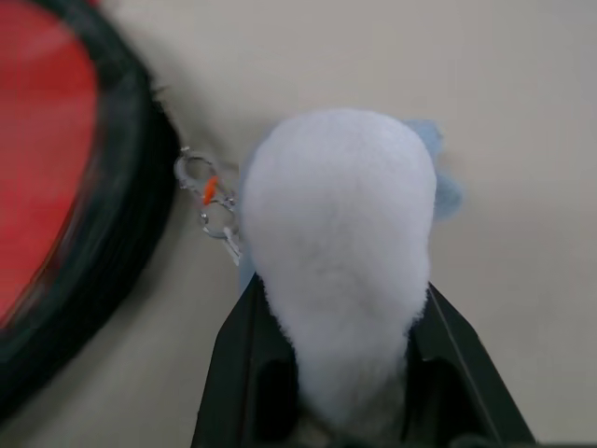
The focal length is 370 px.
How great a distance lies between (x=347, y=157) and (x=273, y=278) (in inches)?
0.96

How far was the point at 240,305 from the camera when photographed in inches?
2.61

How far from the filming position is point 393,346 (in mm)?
60

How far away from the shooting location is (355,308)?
5.9cm

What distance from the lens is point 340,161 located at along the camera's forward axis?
0.06m

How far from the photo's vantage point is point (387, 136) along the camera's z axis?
2.62 inches

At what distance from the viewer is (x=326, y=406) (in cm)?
6.1

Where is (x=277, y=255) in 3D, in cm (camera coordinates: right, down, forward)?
(-0.3, 0.5, 6.4)

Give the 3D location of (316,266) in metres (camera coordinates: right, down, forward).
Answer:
(0.004, 0.007, 0.060)

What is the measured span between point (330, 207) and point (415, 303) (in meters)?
0.02

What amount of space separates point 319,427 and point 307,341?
16mm

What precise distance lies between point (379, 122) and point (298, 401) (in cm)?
5.2

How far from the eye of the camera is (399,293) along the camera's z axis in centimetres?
6.0

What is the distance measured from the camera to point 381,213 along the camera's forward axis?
6.0cm

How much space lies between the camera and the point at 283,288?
0.06 meters

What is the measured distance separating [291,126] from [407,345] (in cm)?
4.4

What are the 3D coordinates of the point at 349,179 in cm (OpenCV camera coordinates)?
(0.9, -0.7, 6.1)
